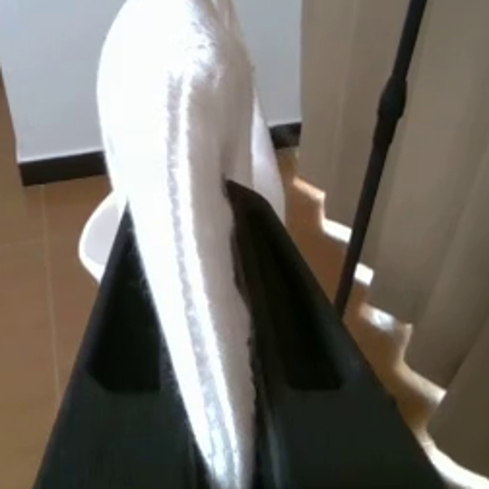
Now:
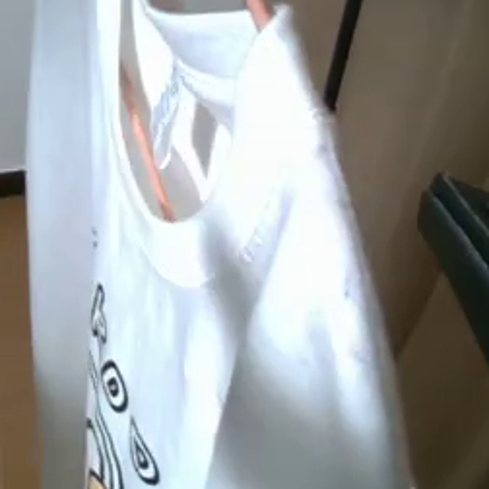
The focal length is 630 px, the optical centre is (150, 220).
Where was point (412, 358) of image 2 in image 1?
[487, 346]
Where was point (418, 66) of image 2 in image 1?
out of view
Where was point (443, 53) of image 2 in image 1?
out of view
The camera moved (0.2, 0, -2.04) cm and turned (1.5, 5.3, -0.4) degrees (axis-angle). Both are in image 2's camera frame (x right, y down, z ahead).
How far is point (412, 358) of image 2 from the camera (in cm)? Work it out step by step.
Match in image 1: (487, 346)
Lens distortion: small
With the camera's turn undone = (487, 346) rotated by (-1.5, -5.3, 0.4) degrees = (416, 359)
Parallax in x = 416 - 412 = 4 px, too small to triangulate
Depth ≈ 115.8 cm
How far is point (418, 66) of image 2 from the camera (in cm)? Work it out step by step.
Match in image 1: out of view, so can't triangulate
Depth ≈ 104.0 cm
